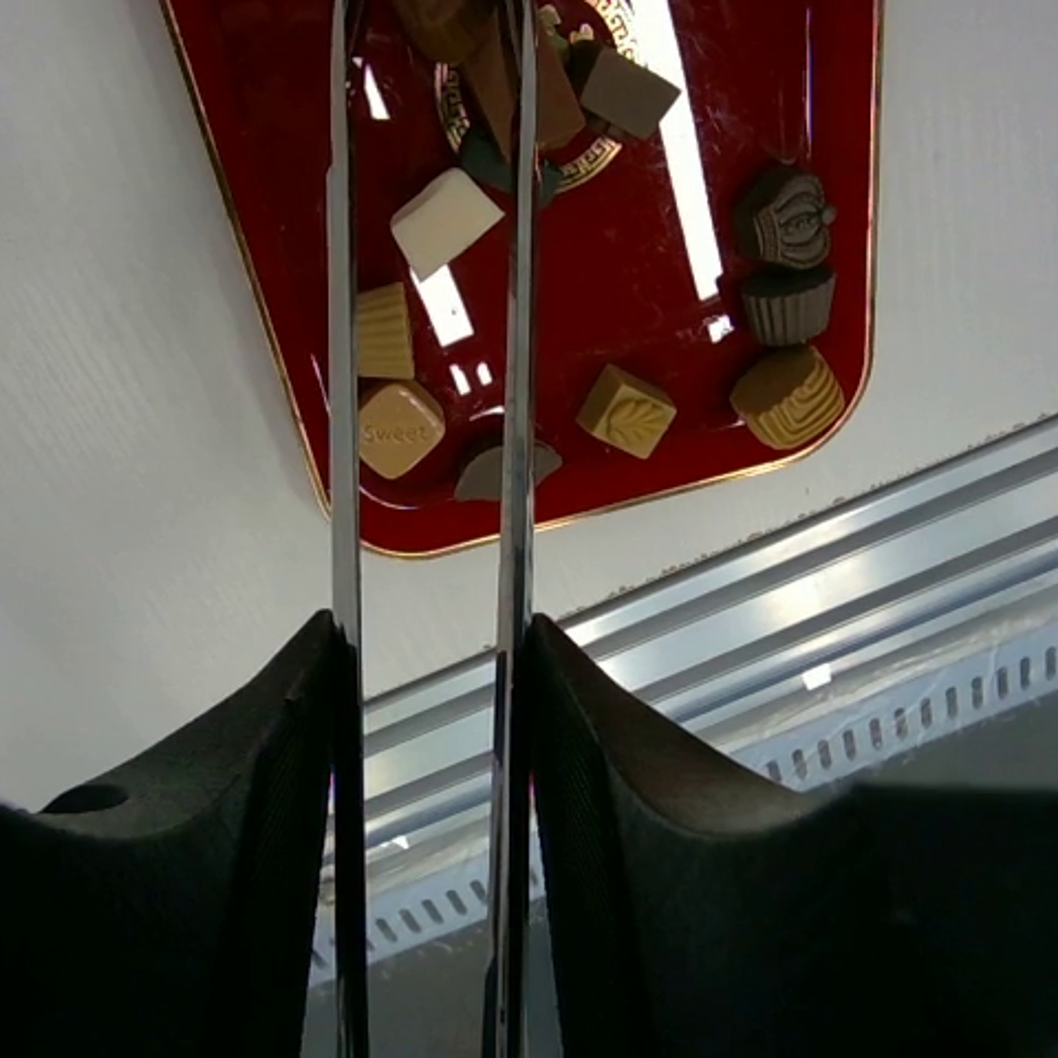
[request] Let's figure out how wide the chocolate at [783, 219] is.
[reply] Around 2.6 cm.
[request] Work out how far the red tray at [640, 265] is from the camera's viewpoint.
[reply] Around 24.8 cm.
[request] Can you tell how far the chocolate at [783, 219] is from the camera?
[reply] Around 23.2 cm.
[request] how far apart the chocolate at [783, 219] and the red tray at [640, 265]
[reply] Around 4.0 cm.
